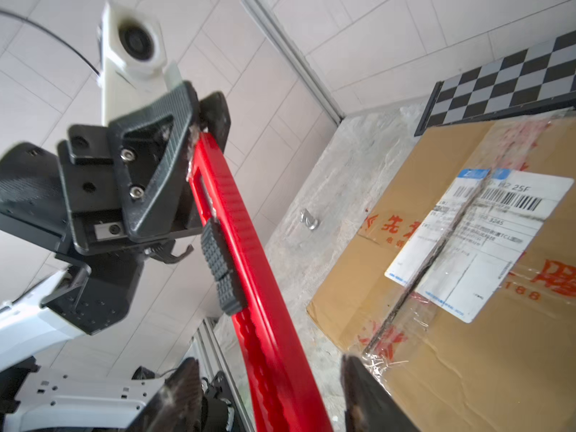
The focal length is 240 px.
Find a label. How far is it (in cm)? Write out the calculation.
Pixel: (510, 209)
Edge pixels: (427, 298), (521, 171)
Span in the image = sqrt((521 - 427)^2 + (298 - 171)^2) = 158 px
Real span ≈ 13.0 cm
Distance = focal length * real span / span in the image = 240 * 13.0 / 158 = 19.7 cm
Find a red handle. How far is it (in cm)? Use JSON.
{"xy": [287, 401], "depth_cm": 7.7}
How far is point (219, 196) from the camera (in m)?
0.097
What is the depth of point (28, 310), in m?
0.235
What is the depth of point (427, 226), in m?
0.241
